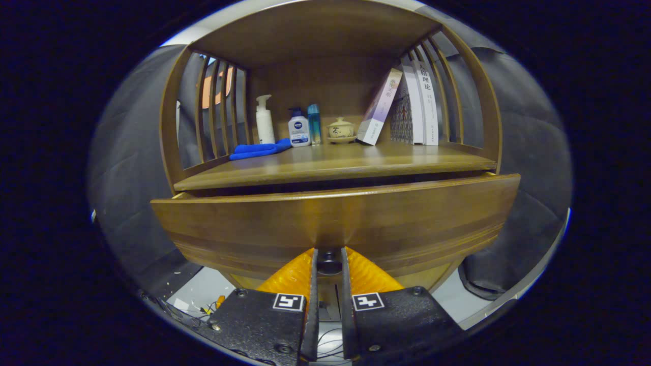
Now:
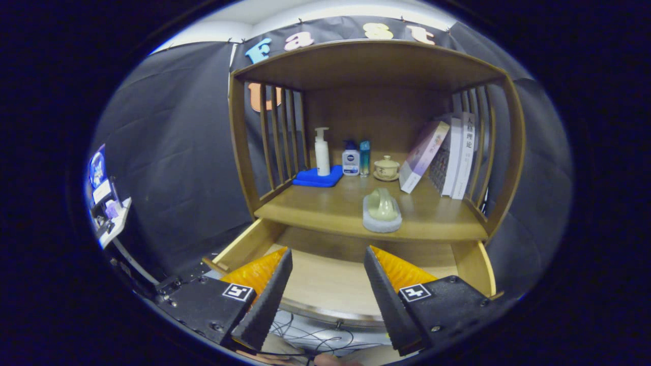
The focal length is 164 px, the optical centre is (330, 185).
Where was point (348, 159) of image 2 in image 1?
[296, 127]
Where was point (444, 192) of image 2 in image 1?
[415, 139]
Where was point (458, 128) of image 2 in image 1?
[411, 74]
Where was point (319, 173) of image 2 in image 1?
[261, 143]
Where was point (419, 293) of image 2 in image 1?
on the gripper
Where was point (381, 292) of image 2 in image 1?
on the gripper
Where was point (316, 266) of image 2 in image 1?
hidden
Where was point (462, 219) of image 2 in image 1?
[453, 153]
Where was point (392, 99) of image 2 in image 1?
[338, 66]
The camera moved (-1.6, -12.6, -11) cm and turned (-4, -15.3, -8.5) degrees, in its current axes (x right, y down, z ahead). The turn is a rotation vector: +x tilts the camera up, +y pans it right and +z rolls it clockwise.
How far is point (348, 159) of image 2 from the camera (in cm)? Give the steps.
In image 1: (296, 127)
Lens distortion: too large to triangulate
Depth ≈ 54.7 cm
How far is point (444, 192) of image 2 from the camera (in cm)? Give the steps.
In image 1: (415, 139)
Lens distortion: too large to triangulate
Depth ≈ 36.5 cm
